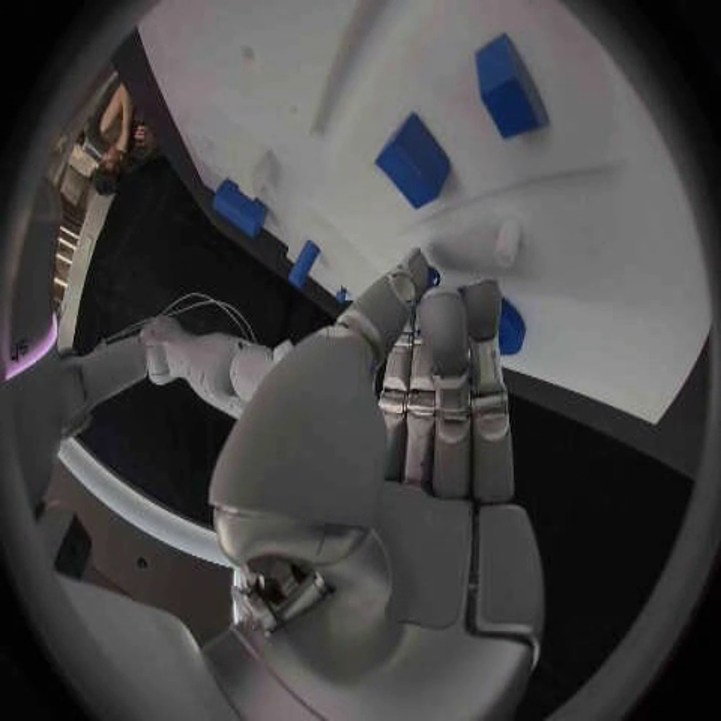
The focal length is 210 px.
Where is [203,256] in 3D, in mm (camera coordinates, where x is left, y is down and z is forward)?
(669, -354, 662)

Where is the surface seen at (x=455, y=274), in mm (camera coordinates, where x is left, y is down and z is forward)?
(-61, -45, 118)

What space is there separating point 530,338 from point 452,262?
0.076 meters

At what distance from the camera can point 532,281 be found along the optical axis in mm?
79

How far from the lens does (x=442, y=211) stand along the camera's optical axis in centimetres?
8.0

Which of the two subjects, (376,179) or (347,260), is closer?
(376,179)

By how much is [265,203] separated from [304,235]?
5.9 cm

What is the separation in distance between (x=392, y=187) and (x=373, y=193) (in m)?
0.015

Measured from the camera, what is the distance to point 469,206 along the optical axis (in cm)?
7.2

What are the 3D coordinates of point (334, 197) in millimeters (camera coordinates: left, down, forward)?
(18, -88, 119)

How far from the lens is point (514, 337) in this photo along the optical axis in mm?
108

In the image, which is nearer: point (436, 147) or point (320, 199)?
point (436, 147)

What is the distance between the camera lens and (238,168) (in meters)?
0.116

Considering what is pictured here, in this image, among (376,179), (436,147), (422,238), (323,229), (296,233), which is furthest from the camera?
(296,233)

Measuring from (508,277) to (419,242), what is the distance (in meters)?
0.055

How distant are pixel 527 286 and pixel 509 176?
58 mm

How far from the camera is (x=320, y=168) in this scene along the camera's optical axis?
3.92 inches

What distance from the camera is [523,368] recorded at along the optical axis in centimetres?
15.3

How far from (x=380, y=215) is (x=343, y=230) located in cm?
4.7

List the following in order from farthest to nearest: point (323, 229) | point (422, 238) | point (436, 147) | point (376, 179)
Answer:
point (323, 229) > point (422, 238) > point (376, 179) > point (436, 147)

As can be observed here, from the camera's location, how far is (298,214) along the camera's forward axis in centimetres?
16.4

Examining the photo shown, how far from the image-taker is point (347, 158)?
83 mm

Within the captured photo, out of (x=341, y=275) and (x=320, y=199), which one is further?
(x=341, y=275)
